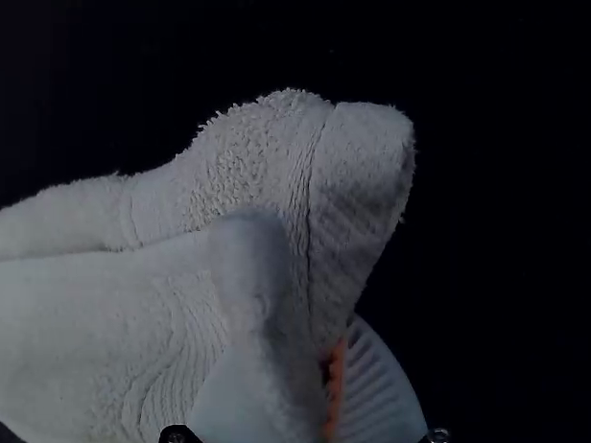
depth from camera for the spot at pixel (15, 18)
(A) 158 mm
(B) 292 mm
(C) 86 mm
B
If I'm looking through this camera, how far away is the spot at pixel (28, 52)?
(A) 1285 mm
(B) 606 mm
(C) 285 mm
C
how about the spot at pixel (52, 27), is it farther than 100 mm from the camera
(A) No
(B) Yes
B
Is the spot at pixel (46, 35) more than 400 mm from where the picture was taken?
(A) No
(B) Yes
A
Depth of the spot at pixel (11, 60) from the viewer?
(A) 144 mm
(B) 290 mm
B
